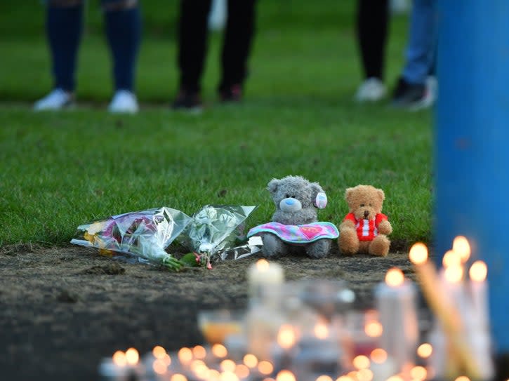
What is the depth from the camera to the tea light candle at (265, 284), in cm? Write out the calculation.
Edges: (265, 259), (265, 303)
Real size parallel to the image plane: about 10.1 cm
Apparent size = 303 - 259 = 44 px
Focal length: about 2200 px
Depth = focal length * real size / apparent size = 2200 * 10.1 / 44 = 505.0 cm
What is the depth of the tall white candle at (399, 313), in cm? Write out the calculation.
Edges: (394, 267), (400, 371)
Real size parallel to the image plane: about 22.7 cm
Apparent size = sqrt((400 - 394)^2 + (371 - 267)^2) = 104 px
Depth = focal length * real size / apparent size = 2200 * 22.7 / 104 = 480.2 cm
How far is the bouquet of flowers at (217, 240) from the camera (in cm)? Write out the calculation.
Edges: (178, 237), (245, 237)
Real size parallel to the image plane: about 25.0 cm
Apparent size = 245 - 178 = 67 px
Depth = focal length * real size / apparent size = 2200 * 25.0 / 67 = 820.9 cm
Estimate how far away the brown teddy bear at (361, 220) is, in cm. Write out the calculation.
Edges: (367, 184), (368, 254)
Real size parallel to the image plane: about 26.4 cm
Apparent size = sqrt((368 - 367)^2 + (254 - 184)^2) = 70 px
Depth = focal length * real size / apparent size = 2200 * 26.4 / 70 = 829.7 cm
